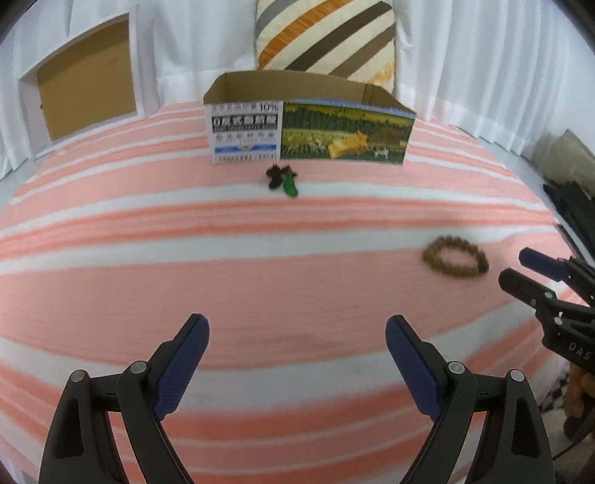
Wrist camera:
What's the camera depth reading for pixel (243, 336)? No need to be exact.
14 cm
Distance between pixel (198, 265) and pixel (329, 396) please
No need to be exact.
13 cm
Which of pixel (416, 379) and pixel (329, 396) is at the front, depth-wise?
pixel (416, 379)
